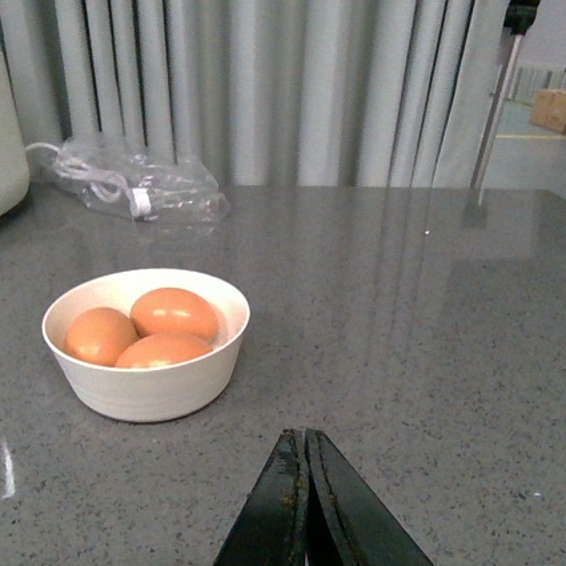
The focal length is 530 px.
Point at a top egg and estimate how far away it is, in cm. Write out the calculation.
Location: (172, 312)
Endpoints: (131, 309), (220, 318)
Size in pixels = sqrt((220 - 131)**2 + (318 - 309)**2) = 89 px
Actual size ~ 5.7 cm
Depth = focal length * actual size / size in pixels = 530 * 5.7 / 89 = 33.9 cm
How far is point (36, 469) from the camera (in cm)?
26.7
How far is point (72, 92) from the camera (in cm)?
67.0
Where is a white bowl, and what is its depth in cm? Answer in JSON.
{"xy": [147, 385], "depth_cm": 26.9}
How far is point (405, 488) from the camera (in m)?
0.259
